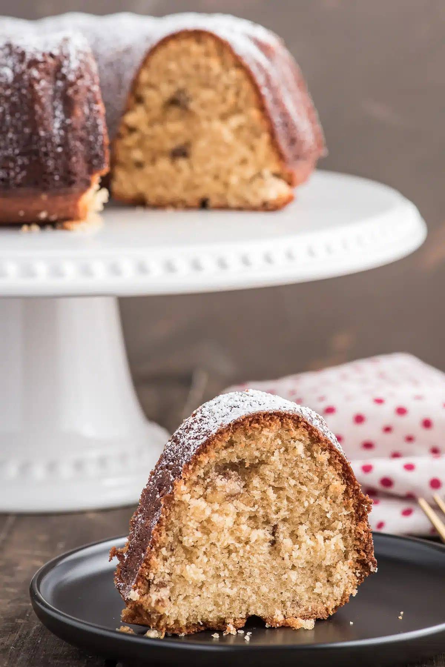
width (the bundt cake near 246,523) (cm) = 8
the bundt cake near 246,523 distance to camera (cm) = 56
